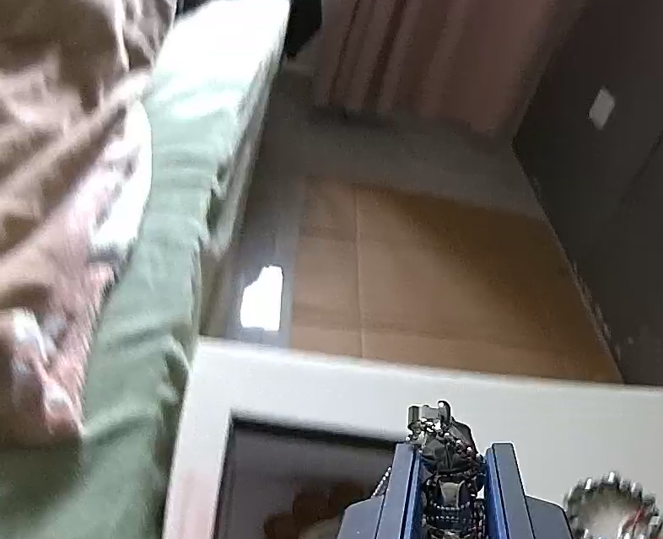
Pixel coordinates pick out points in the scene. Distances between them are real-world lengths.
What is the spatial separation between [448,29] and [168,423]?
139.4 cm

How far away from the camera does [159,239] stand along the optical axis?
382 mm

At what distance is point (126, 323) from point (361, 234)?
0.878m

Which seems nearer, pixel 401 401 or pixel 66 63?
pixel 401 401

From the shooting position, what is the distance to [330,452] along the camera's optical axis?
21.5 cm

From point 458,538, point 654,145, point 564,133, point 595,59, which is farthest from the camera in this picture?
point 564,133

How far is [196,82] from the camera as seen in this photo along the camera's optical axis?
59.5 centimetres

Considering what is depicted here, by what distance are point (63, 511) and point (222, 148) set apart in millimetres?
382

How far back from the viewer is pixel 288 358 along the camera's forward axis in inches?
12.07

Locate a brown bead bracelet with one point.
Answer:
(312, 511)

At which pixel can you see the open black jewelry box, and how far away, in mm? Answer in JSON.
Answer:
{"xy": [312, 456], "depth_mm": 218}

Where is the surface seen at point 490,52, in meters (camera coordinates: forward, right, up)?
(1.407, 0.441, 0.660)

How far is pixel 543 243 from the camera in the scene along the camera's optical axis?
4.198 feet

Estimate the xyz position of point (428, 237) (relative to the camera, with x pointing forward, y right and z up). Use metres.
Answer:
(1.193, 0.223, 0.075)

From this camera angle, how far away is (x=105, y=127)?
40.7 cm

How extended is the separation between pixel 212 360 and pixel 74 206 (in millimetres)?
157

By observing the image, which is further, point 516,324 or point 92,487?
point 516,324

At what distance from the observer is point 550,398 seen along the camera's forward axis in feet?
1.034

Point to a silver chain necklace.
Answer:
(451,515)

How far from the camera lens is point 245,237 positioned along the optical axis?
3.563ft
